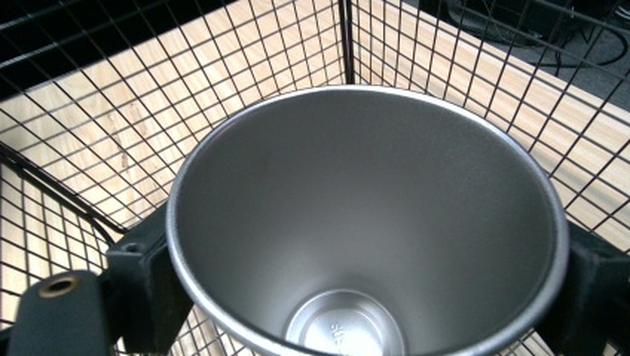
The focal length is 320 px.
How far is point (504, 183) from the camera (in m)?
0.083
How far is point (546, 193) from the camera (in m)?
0.071
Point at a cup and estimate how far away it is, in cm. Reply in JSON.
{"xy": [364, 223], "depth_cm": 12.1}
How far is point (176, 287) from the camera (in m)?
0.072
